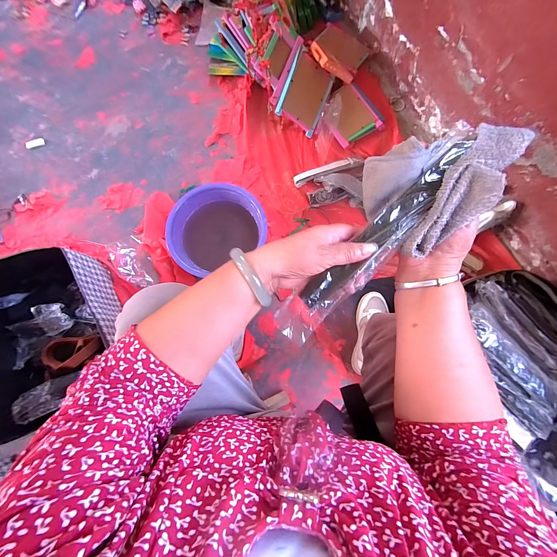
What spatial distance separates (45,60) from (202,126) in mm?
719

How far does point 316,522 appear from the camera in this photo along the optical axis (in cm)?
17.7

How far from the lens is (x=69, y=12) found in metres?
1.087

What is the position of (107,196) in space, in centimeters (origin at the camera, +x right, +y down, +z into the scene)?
(-59.0, -28.2, 89.5)

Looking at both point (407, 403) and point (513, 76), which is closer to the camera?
point (407, 403)

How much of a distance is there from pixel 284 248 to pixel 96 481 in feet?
0.775

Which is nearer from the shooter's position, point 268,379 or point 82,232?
point 268,379

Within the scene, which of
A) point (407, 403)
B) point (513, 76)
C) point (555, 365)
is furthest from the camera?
point (513, 76)

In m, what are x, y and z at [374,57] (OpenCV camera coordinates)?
(0.387, -0.894, 1.050)

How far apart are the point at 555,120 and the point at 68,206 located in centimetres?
142.8

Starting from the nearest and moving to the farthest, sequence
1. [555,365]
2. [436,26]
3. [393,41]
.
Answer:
[555,365], [436,26], [393,41]

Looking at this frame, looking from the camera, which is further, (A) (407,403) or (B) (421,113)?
(B) (421,113)

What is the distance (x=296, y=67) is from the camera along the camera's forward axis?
2.839 ft

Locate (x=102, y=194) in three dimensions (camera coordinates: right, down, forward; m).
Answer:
(-0.608, -0.291, 0.897)

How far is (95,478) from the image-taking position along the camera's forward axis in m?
0.182

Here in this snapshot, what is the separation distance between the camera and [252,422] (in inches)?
11.54

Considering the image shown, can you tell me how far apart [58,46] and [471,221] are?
1.614 meters

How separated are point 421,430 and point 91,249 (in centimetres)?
100.1

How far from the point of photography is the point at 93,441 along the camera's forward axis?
0.202 metres

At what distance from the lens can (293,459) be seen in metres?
0.223

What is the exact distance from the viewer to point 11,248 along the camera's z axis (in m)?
0.852

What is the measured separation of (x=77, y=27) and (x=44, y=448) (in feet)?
5.303

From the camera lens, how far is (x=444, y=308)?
27.5 centimetres
